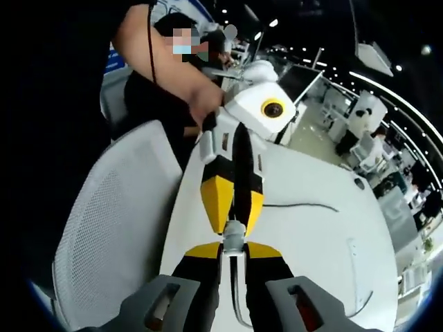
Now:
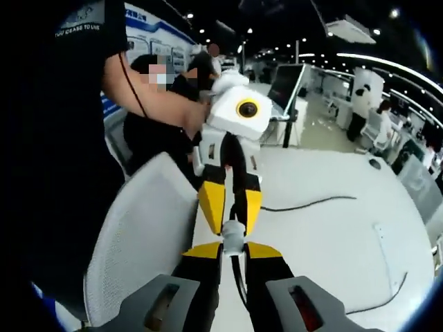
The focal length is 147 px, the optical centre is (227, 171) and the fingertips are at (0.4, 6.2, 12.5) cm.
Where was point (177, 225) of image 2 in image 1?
[156, 202]
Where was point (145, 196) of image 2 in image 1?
[128, 164]
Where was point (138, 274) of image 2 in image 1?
[110, 253]
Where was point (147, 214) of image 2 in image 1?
[127, 186]
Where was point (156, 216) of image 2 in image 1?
[135, 188]
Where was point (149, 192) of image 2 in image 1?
[133, 161]
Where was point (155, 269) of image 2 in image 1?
[127, 248]
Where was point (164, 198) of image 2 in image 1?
[148, 171]
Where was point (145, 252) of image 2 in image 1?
[118, 229]
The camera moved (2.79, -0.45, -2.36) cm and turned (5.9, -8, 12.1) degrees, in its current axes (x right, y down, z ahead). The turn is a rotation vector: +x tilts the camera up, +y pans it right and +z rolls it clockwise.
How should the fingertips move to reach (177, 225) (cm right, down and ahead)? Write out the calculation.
Match in image 1: (156, 202)
Lens distortion: too large to triangulate
Depth by eye ≈ 33.4 cm
Right of the camera ≈ -12.6 cm
Down from the camera ≈ 13.3 cm
Offset = (right, down, depth) - fingertips = (-12.6, 13.3, 33.4) - (0.4, 6.2, 12.5) = (-13.0, 7.1, 20.9) cm
Between the fingers? no
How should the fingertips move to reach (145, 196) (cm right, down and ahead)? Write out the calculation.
Match in image 1: (128, 164)
Lens distortion: too large to triangulate
Depth by eye ≈ 28.0 cm
Right of the camera ≈ -17.9 cm
Down from the camera ≈ 5.3 cm
Offset = (right, down, depth) - fingertips = (-17.9, 5.3, 28.0) - (0.4, 6.2, 12.5) = (-18.3, -0.9, 15.5) cm
Between the fingers? no
